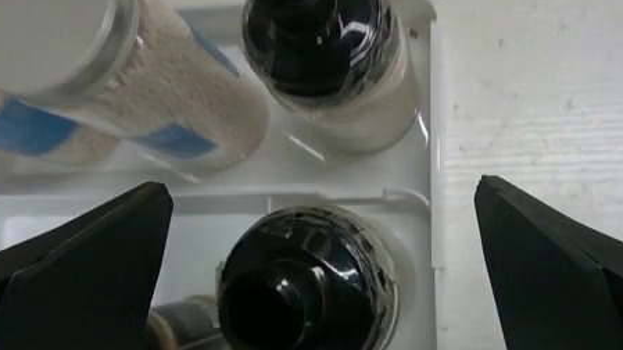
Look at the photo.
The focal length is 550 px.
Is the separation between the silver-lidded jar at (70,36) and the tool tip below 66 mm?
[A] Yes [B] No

B

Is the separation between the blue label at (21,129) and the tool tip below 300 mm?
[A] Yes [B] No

A

